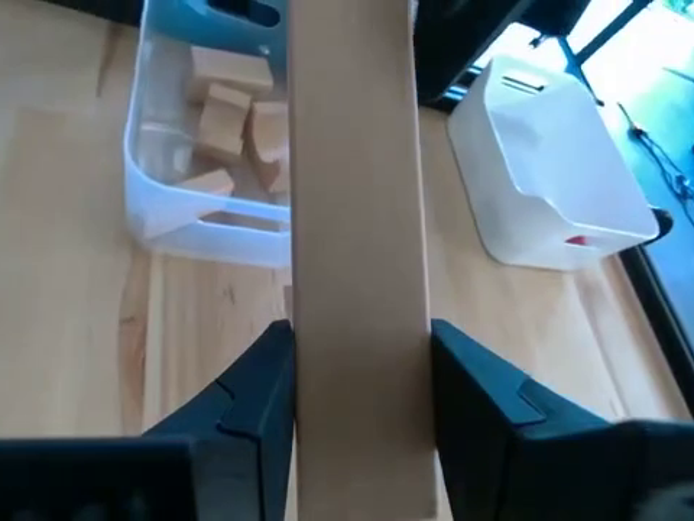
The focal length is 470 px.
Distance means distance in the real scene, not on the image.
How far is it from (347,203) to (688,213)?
3346mm

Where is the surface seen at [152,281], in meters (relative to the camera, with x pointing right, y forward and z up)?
(-0.120, 0.280, -0.013)

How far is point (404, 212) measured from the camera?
10.2cm

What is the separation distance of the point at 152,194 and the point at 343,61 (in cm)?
15.6

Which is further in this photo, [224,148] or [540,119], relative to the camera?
[540,119]

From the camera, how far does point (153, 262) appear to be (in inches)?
11.25

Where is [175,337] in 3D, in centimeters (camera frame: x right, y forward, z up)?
(-10.2, 27.1, -4.6)

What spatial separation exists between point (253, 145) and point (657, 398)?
435 mm

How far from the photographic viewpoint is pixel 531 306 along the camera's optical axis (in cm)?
43.6

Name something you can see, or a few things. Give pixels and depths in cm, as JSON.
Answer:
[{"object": "long plain bar", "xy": [357, 217], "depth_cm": 10.1}]

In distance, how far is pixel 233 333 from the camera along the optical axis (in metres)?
0.290

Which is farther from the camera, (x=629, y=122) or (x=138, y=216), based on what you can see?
(x=629, y=122)

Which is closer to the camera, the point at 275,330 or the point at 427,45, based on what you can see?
the point at 275,330

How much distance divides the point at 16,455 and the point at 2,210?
0.938ft

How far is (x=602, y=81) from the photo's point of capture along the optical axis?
312.0 cm

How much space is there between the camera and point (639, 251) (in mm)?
536

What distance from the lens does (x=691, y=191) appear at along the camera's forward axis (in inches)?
114.92

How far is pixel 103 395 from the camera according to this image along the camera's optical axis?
9.42 inches
